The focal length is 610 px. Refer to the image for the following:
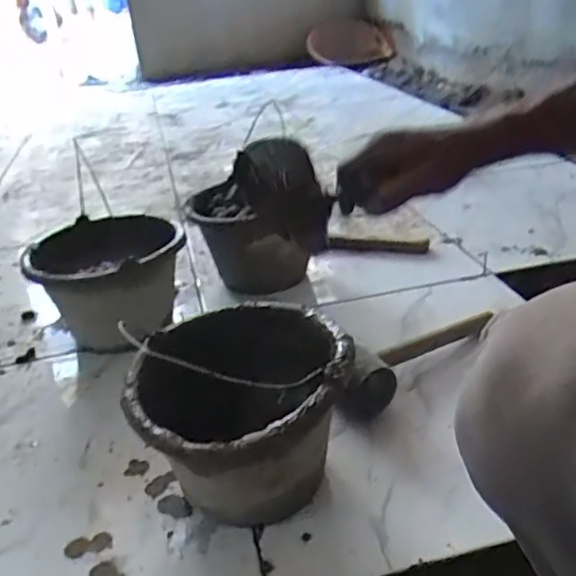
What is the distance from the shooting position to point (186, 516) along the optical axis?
2.093 feet

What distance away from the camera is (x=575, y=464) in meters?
0.224

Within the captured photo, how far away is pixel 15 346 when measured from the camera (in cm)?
98.2

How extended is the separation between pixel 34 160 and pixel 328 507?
5.204ft

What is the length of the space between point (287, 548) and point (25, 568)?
10.15 inches

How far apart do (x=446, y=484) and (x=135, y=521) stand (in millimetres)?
333

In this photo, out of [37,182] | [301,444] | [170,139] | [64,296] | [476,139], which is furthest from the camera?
[170,139]

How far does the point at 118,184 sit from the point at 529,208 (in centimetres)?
110.8

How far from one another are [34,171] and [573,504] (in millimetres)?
1844

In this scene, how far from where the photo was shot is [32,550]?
614 mm

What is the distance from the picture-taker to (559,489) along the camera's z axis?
0.761 feet

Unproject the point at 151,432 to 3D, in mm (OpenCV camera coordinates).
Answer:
(-119, 126, 531)

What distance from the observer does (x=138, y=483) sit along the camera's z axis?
688 mm

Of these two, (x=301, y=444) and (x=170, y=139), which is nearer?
(x=301, y=444)

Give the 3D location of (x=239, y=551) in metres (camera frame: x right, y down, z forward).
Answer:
(-0.048, 0.257, 0.594)

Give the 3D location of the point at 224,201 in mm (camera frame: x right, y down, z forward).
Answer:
(-111, -150, 1061)

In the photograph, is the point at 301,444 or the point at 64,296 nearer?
the point at 301,444

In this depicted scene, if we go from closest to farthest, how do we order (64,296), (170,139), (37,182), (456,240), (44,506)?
(44,506)
(64,296)
(456,240)
(37,182)
(170,139)

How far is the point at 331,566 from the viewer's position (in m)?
0.575

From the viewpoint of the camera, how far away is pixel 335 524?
2.022 feet

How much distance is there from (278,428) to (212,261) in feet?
2.357

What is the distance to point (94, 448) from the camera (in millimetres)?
741

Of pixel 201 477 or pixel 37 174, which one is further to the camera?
pixel 37 174
